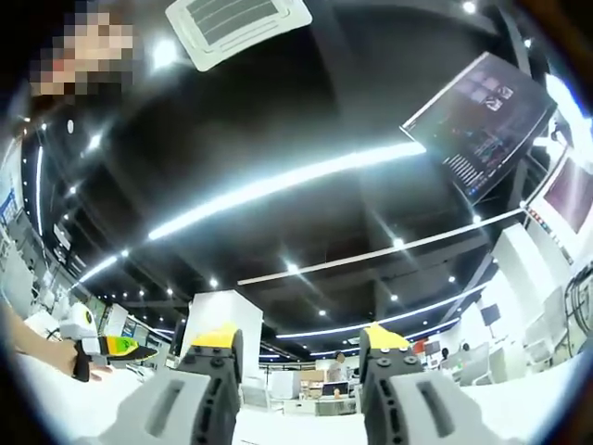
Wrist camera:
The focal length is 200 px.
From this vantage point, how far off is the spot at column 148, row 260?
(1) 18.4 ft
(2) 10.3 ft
2
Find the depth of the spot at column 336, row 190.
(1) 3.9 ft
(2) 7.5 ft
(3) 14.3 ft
2
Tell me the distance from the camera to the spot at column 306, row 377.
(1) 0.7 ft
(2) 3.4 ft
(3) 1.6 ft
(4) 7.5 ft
4
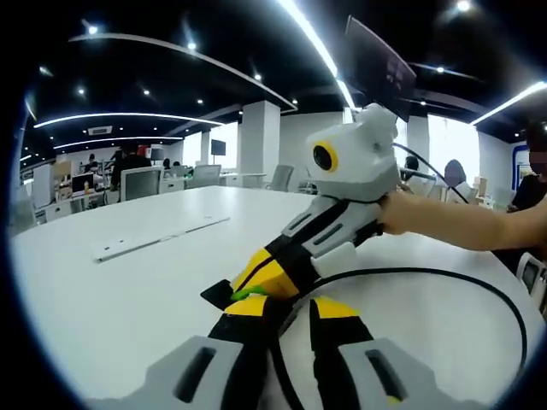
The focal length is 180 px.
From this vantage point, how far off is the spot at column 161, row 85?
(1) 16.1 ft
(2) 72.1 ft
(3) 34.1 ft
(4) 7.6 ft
4
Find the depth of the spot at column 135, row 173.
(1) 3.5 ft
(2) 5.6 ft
1
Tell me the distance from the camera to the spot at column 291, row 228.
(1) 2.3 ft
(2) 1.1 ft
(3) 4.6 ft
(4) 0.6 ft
4
